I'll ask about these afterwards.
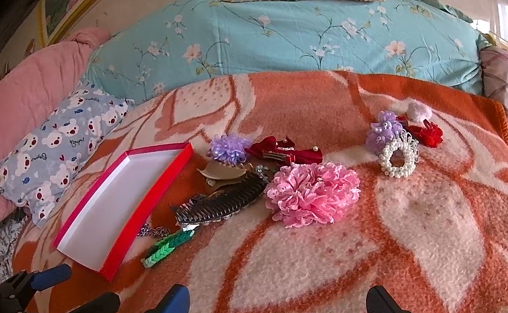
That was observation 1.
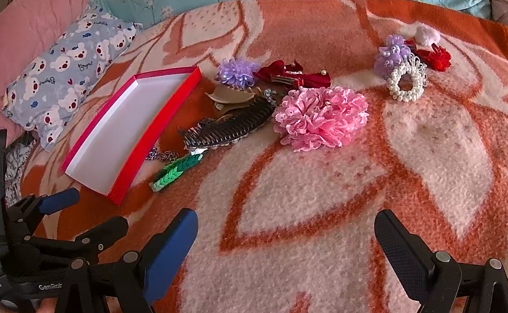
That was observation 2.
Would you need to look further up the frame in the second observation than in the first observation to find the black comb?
yes

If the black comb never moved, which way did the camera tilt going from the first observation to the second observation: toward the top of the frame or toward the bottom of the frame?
toward the bottom of the frame

